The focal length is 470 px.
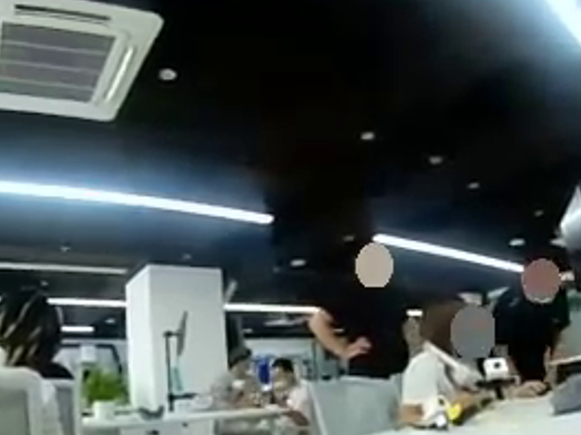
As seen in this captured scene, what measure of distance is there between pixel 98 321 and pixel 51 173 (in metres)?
3.46

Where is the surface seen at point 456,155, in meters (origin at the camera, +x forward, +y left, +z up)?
(3.735, -1.369, 0.555)

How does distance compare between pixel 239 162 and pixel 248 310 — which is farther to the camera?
pixel 248 310

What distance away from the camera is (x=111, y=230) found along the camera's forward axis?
4718mm

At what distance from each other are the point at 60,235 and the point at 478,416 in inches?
183.42

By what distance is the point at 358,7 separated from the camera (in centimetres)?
228.6

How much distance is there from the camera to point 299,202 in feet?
14.40

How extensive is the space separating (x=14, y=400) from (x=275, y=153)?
9.251 feet

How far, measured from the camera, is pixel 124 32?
6.578 ft

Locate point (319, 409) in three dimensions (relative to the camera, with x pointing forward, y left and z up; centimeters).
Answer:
(165.1, -10.9, -71.8)

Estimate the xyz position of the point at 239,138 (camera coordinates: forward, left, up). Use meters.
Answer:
(3.346, 0.362, 0.580)

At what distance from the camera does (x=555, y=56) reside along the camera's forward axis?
2549 millimetres

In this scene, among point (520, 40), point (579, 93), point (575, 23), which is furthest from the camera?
point (579, 93)

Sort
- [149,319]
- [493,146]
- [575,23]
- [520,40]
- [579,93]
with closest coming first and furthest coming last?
1. [575,23]
2. [520,40]
3. [579,93]
4. [493,146]
5. [149,319]

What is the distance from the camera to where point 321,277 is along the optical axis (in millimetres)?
6215

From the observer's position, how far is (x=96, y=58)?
2.13m

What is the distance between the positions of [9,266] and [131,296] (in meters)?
1.79

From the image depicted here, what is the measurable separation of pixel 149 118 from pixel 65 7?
4.126 ft

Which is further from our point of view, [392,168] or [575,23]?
[392,168]

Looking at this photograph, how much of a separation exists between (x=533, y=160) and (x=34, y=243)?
205.43 inches

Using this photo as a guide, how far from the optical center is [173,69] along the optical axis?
2.60 m

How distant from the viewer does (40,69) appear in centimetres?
210.1

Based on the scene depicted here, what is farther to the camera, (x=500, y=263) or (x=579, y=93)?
(x=500, y=263)
